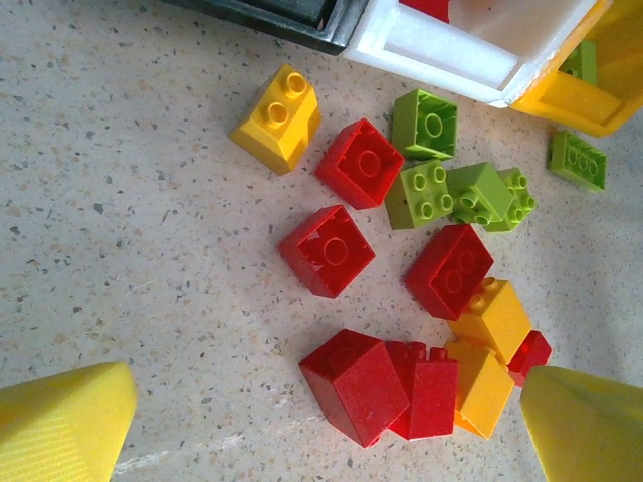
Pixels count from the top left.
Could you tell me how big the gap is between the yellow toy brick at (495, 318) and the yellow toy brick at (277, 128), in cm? About 12.6 cm
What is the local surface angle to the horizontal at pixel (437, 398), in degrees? About 2 degrees
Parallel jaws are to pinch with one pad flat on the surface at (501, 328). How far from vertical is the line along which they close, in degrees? About 0 degrees
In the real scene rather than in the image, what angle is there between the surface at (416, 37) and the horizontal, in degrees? About 38 degrees
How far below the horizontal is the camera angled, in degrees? About 60 degrees
